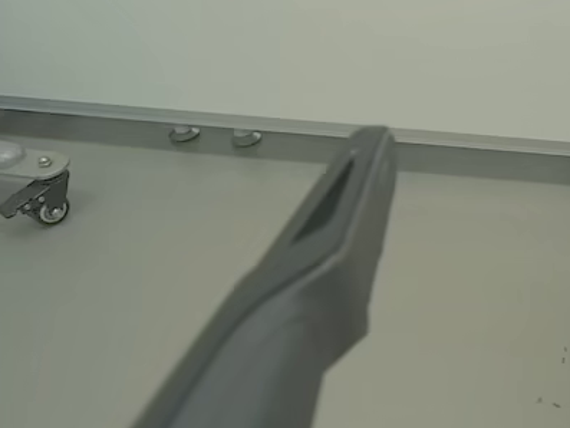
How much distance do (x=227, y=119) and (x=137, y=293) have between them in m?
0.234

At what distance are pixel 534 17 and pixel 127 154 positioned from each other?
58.8 cm

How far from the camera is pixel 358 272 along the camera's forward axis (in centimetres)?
9.5

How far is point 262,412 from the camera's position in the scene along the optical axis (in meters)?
0.077

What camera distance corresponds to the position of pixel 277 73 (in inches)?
34.26

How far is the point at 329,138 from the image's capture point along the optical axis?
0.990 metres

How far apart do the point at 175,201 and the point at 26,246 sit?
6.37 inches

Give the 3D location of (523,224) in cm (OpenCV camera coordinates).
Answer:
(26.8, 1.9, 79.5)

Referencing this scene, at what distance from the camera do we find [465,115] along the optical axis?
2.651 ft

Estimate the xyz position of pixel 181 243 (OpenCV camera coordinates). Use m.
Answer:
(-0.110, 0.030, 0.890)

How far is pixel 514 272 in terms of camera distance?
74.4 cm

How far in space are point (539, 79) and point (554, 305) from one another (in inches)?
9.68

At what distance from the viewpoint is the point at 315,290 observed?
89 millimetres

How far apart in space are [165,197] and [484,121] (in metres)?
0.406

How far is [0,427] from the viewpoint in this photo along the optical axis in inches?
29.46

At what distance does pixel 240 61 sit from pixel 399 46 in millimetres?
199

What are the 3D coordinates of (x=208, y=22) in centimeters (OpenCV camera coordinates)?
(-8.8, -22.2, 85.7)

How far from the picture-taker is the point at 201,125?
966 millimetres
